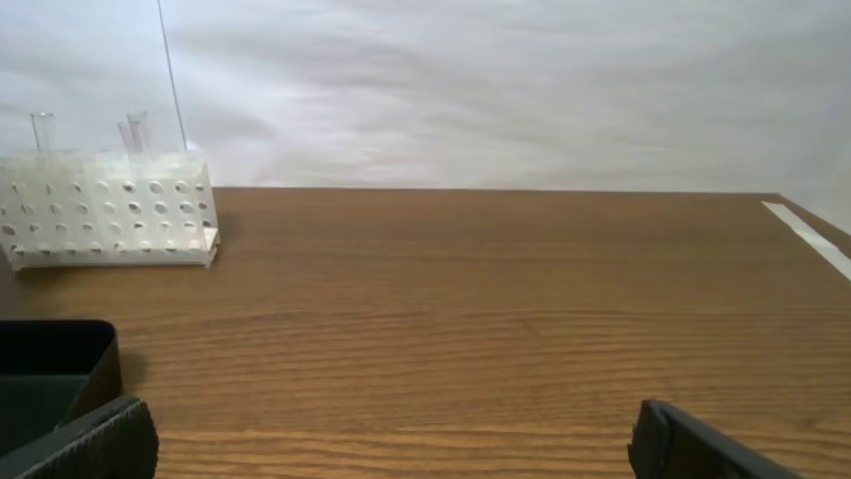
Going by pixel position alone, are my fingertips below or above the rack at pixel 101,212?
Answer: below
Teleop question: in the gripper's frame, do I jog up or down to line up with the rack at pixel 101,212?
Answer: down
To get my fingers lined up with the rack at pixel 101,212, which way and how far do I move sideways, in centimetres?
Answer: left 25.3 cm
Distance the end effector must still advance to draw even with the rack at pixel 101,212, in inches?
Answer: approx. 12.5 in
